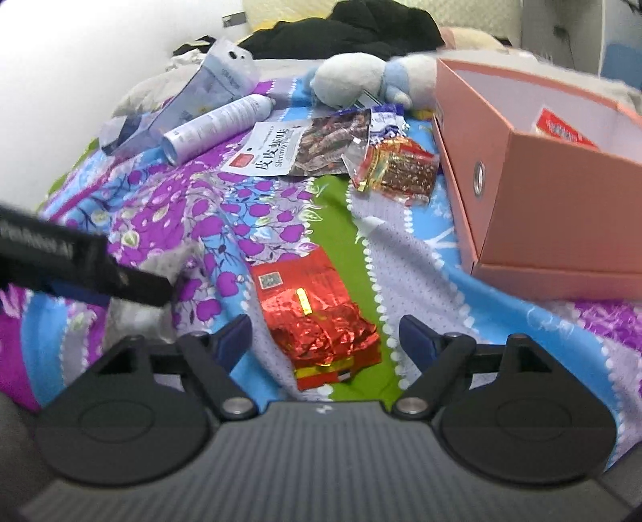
(1) Point [548, 273] or point [242, 172], which one's closer?
Solution: Point [548, 273] is closest.
(2) Point [317, 265] or point [215, 347], which one's closer?
Solution: Point [215, 347] is closest.
(3) Point [277, 382] or point [542, 69], which one's closer?
Solution: Point [277, 382] is closest.
